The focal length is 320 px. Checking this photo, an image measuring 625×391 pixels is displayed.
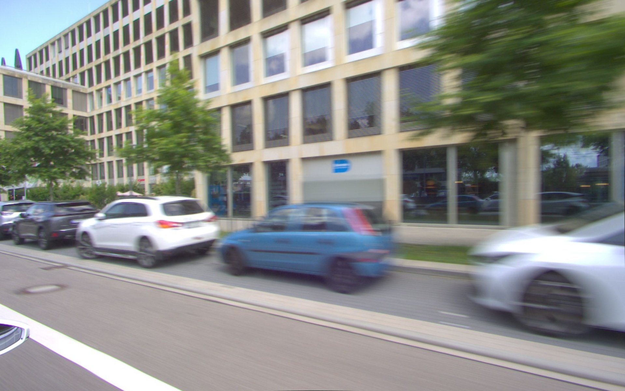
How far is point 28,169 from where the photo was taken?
1977 centimetres

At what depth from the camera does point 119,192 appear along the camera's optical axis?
36.5 metres

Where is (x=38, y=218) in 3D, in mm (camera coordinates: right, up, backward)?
(-9230, -547, -10769)

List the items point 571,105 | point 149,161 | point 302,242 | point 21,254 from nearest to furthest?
point 302,242 → point 571,105 → point 21,254 → point 149,161

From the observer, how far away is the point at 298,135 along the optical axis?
17.9m

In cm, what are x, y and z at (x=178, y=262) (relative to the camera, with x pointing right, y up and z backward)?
(-329, -143, -782)

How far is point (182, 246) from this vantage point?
7368 mm

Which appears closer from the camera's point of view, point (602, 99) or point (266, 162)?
point (602, 99)

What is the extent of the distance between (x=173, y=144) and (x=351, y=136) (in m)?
8.64

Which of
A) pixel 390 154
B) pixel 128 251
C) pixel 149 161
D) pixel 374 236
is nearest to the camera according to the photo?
pixel 374 236

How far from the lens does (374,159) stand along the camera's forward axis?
15971 mm

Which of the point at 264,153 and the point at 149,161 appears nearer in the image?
the point at 149,161

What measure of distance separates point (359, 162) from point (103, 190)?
1030 inches

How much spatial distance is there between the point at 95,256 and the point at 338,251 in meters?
7.41

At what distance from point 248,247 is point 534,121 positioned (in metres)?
6.09

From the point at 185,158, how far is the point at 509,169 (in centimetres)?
1300

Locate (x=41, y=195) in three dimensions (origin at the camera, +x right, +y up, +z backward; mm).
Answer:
(-31434, 668, -37049)

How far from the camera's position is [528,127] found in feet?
23.0

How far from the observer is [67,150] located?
69.6 feet

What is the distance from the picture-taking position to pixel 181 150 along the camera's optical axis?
12.0 metres

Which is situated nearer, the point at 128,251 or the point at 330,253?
the point at 330,253

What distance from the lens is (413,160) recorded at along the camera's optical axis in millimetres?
52952

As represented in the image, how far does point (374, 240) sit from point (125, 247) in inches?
246
